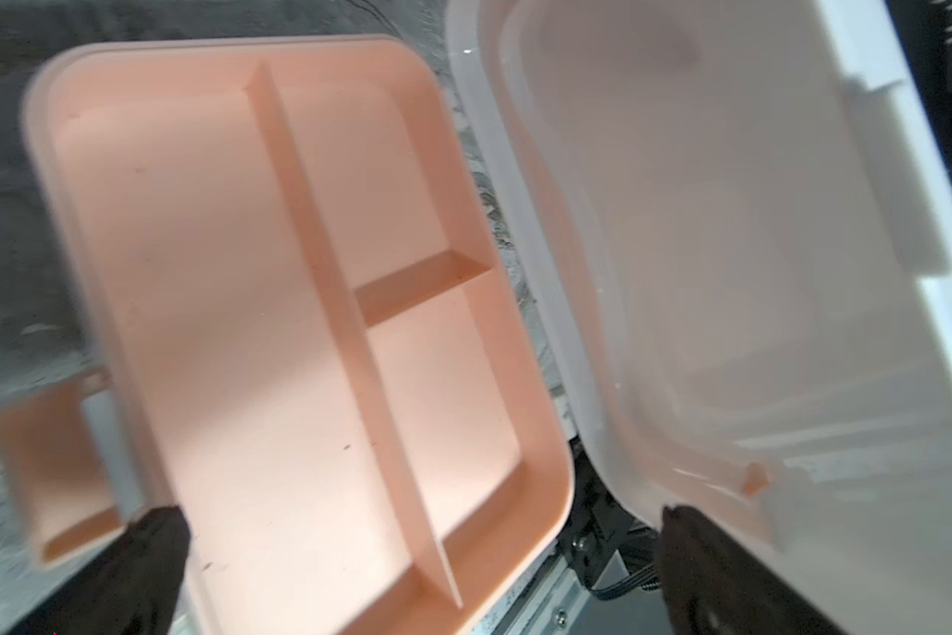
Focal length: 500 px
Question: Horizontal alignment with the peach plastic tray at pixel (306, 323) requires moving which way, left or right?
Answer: Left

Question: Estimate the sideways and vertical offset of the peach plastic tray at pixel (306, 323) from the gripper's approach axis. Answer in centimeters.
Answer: Left 4.7 cm; down 2.2 cm

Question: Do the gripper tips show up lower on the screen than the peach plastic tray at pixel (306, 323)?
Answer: Yes

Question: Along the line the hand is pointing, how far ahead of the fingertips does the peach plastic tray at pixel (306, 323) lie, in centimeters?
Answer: 10.2 cm

